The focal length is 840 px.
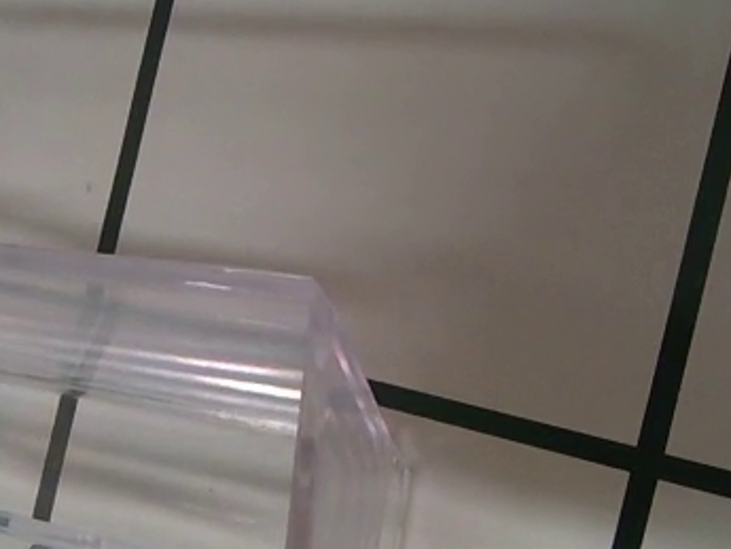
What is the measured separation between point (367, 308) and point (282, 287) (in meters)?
0.01

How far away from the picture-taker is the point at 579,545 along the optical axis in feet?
0.44

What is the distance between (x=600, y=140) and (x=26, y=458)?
118mm

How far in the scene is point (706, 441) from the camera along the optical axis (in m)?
0.13

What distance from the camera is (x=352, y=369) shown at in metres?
0.14

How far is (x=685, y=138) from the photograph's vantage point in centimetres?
13.8

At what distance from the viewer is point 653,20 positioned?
141mm

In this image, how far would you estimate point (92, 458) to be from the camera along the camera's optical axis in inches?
5.98

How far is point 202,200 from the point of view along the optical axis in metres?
0.15

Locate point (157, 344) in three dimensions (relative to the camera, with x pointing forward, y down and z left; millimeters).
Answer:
(148, 13, 38)

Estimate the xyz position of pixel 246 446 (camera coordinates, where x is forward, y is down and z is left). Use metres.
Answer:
(0.146, 0.030, 0.021)

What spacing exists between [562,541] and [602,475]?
0.040ft

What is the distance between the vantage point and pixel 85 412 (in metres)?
0.15

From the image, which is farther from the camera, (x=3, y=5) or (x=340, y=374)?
(x=3, y=5)

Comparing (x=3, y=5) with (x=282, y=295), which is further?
(x=3, y=5)

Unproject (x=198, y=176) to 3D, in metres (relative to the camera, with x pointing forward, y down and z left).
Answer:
(0.154, -0.018, 0.031)

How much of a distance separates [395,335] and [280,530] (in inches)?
1.55

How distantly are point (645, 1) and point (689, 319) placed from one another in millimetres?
51

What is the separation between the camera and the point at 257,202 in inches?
5.94

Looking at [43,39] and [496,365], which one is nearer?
[496,365]

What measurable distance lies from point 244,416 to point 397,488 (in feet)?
0.10
